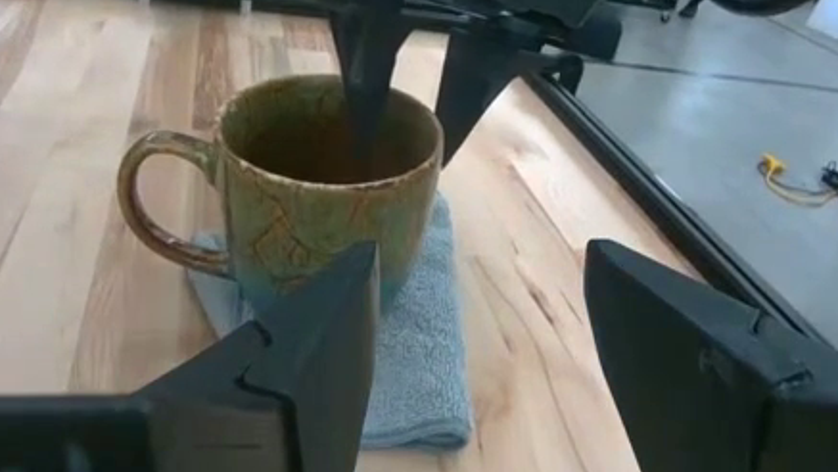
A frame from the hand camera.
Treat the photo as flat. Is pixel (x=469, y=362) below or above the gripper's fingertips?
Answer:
below
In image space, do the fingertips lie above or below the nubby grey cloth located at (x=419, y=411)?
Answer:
above
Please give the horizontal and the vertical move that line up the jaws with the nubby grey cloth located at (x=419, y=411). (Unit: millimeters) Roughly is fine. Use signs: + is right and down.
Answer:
[-12, 148]
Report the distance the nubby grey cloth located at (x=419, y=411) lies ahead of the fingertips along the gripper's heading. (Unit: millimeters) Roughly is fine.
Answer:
122
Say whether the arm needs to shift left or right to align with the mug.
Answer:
left
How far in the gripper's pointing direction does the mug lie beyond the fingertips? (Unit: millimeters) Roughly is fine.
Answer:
126
